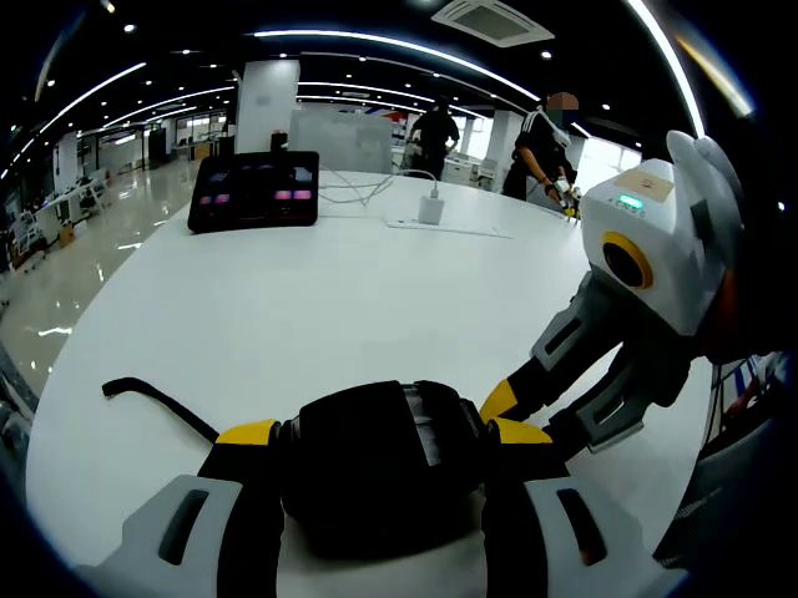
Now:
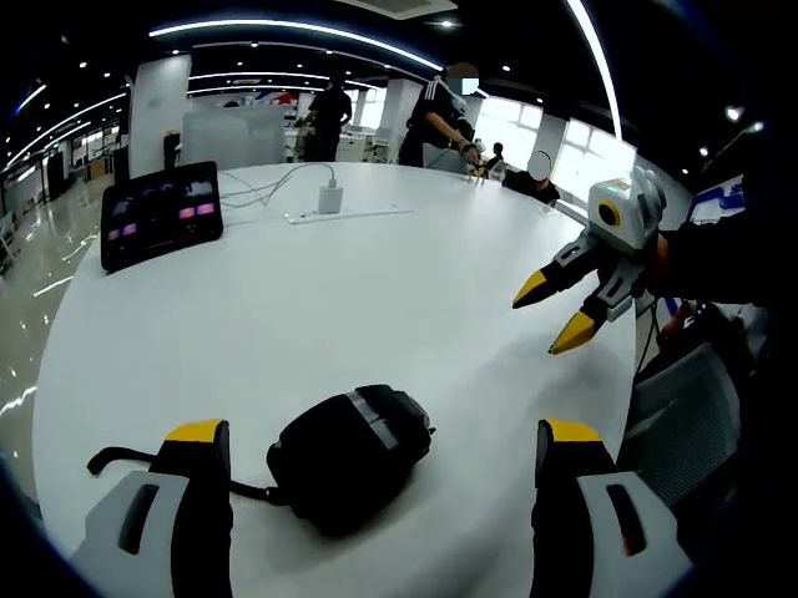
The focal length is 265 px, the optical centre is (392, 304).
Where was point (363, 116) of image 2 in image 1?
[470, 145]
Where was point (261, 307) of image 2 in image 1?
[338, 294]
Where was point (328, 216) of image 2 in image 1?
[426, 226]
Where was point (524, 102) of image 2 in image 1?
[623, 146]
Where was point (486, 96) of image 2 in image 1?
[588, 136]
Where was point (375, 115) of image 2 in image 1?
[482, 145]
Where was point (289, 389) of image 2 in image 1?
[343, 379]
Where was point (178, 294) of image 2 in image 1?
[257, 265]
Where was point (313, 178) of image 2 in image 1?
[415, 187]
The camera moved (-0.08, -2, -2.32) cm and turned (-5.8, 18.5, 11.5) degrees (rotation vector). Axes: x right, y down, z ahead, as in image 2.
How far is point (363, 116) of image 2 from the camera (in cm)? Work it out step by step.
Match in image 1: (470, 145)
Lens distortion: too large to triangulate
Depth by eye ≈ 524.7 cm
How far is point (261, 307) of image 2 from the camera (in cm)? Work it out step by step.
Match in image 1: (338, 294)
Lens distortion: too large to triangulate
Depth by eye ≈ 26.8 cm
